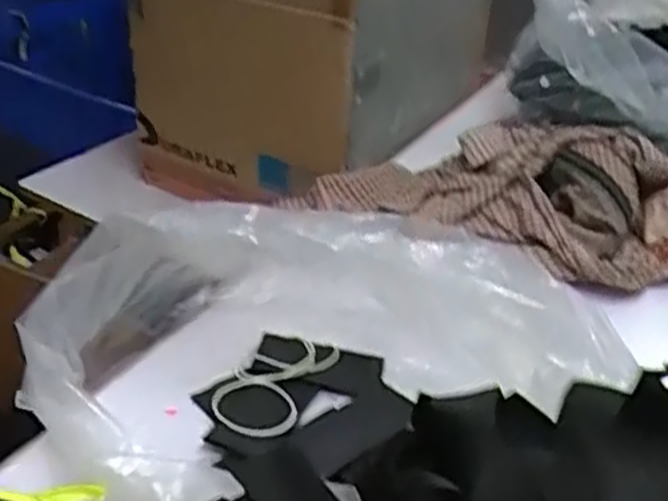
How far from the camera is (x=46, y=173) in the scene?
3.339 feet

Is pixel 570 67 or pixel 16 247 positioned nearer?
pixel 570 67

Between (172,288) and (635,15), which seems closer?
(172,288)

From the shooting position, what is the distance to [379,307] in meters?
0.663

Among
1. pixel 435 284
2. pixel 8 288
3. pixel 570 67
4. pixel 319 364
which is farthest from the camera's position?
pixel 8 288

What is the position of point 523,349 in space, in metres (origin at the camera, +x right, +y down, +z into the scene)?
(0.133, 0.070, 0.575)

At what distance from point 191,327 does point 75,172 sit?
1.487 ft

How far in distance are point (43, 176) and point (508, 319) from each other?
68.5 cm

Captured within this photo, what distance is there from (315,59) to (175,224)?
0.609m

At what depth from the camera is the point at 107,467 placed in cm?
49.8

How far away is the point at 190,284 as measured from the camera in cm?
66.1

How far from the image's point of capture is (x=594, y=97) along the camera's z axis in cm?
91.6

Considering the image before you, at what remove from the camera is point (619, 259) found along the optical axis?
0.778 m

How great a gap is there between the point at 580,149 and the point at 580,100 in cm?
12.3

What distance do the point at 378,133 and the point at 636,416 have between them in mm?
574

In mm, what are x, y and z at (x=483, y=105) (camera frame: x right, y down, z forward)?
(213, -206, 1163)

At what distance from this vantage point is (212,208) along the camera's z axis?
56.2 centimetres

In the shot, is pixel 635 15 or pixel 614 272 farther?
pixel 635 15

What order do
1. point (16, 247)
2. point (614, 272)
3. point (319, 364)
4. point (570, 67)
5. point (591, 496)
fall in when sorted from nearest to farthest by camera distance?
1. point (591, 496)
2. point (319, 364)
3. point (614, 272)
4. point (570, 67)
5. point (16, 247)

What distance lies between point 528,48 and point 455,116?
140 millimetres

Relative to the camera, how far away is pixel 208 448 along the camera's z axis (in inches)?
22.10

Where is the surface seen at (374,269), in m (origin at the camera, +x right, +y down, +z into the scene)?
(0.030, 0.014, 0.600)

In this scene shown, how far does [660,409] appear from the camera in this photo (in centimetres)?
46.9
